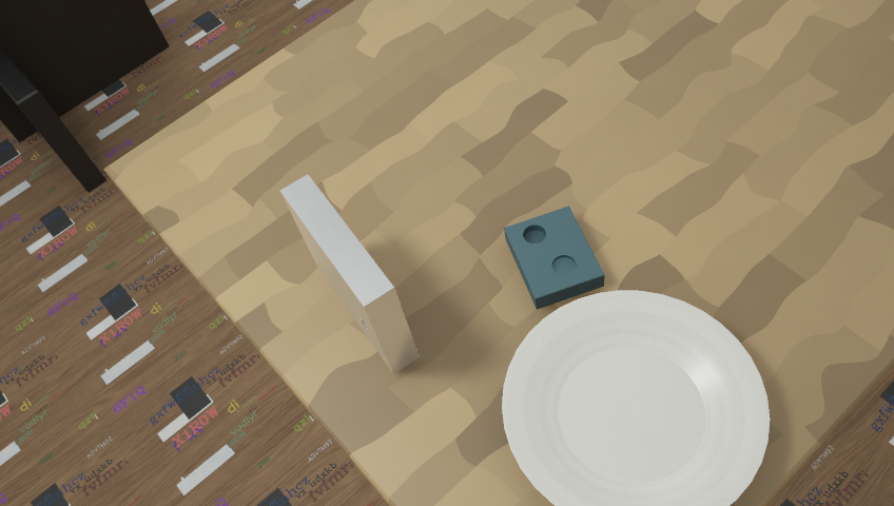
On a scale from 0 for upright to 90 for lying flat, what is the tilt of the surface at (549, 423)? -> Around 66°.
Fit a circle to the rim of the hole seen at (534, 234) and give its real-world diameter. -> Around 1.8 cm.
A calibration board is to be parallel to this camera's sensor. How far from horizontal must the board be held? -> Around 34°.
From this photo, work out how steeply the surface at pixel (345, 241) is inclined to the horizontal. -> Around 0°.
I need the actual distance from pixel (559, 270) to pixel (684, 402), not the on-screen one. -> Around 13.4 cm.
